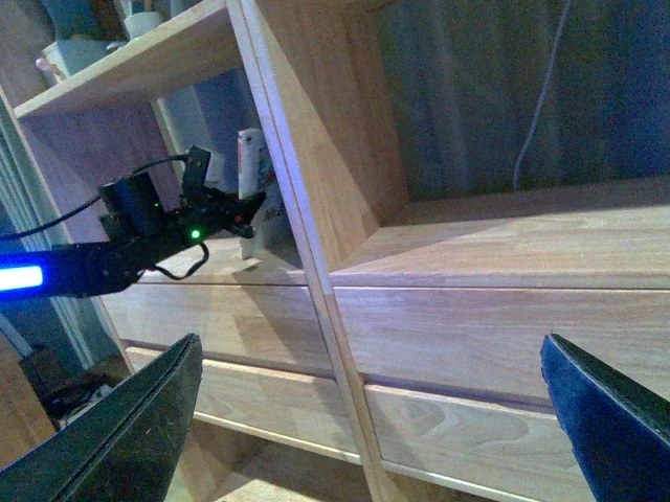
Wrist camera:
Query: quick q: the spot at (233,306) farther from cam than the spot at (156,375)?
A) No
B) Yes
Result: B
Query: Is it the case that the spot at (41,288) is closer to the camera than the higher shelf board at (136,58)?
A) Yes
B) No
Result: A
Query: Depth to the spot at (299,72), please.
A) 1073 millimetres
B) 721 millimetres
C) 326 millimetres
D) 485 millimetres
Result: D
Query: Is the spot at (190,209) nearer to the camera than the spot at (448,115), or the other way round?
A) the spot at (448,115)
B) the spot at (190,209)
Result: B
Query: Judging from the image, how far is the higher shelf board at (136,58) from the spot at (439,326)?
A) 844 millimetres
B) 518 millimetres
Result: B
